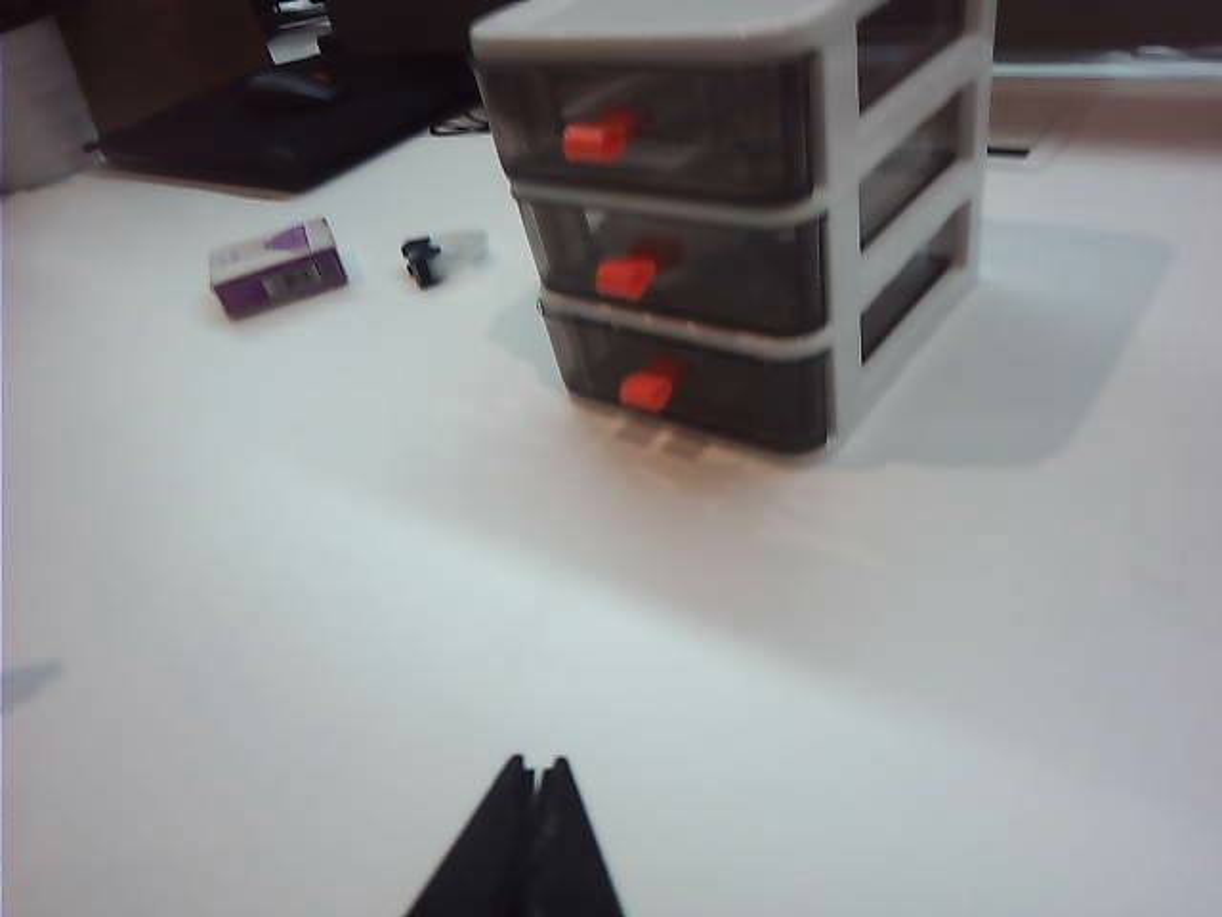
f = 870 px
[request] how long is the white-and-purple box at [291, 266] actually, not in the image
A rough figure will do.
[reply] about 72 millimetres
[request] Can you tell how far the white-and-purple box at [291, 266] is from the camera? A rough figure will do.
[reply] about 513 millimetres
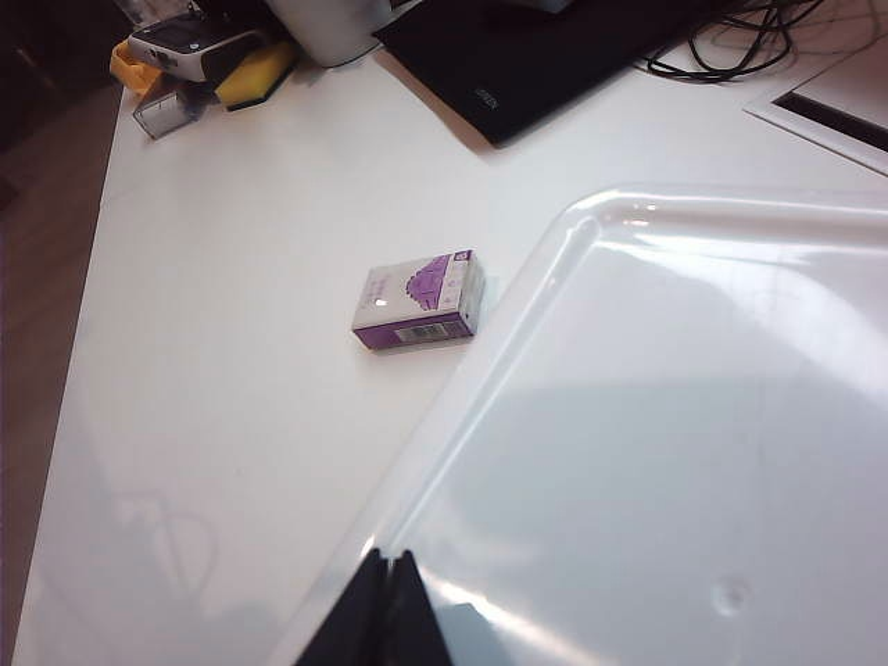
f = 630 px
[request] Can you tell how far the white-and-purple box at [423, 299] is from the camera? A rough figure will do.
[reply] about 380 millimetres
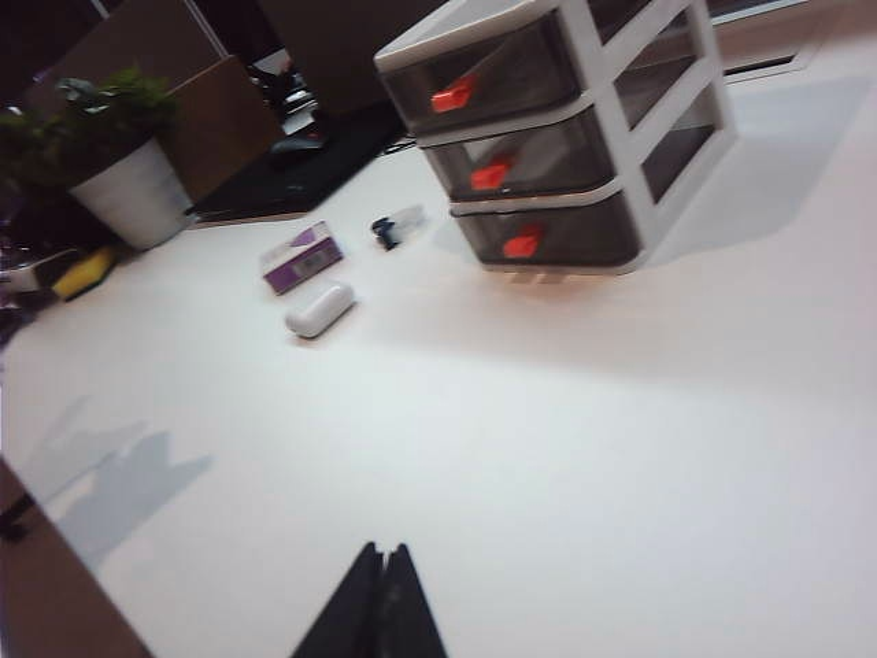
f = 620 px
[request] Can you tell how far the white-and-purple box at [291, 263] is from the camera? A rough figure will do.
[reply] about 572 millimetres
